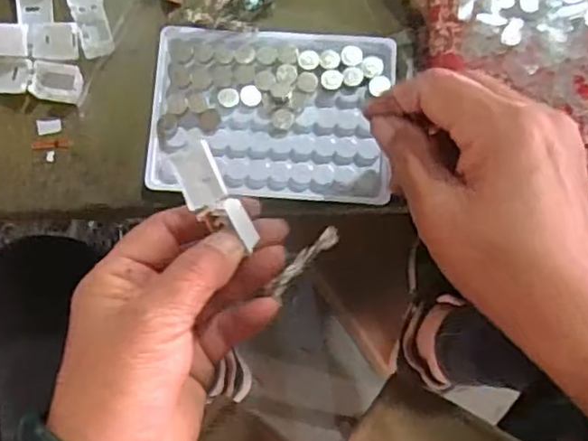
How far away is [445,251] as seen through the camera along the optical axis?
0.872 ft

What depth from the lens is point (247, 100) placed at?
0.35 m

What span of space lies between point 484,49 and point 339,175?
0.330 feet

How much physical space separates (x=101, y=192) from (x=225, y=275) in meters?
0.11

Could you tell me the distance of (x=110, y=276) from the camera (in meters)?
0.28

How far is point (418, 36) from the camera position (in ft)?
1.20

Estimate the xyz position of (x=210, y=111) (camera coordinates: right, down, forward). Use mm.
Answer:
(-45, -58, 349)

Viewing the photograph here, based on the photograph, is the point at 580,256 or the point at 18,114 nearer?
the point at 580,256

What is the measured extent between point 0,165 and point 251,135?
0.14m

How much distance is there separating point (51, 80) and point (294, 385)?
2.446ft

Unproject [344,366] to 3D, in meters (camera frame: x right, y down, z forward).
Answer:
(0.079, 0.228, 1.004)

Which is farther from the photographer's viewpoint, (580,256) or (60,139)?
(60,139)

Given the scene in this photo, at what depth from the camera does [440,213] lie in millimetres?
265

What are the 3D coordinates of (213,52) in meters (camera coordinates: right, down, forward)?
(-0.044, -0.091, 0.355)

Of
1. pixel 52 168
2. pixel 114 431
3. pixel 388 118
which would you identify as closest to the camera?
pixel 114 431

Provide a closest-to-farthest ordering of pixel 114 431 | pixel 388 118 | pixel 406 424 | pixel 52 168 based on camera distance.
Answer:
1. pixel 114 431
2. pixel 388 118
3. pixel 52 168
4. pixel 406 424

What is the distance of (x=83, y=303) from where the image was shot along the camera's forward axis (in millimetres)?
271

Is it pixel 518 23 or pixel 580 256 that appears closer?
pixel 580 256

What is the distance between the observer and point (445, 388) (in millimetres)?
731

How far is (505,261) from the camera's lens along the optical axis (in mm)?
252

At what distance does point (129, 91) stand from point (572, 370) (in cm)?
26.0

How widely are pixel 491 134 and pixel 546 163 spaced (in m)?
0.02

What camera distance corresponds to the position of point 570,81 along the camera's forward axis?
1.141 feet
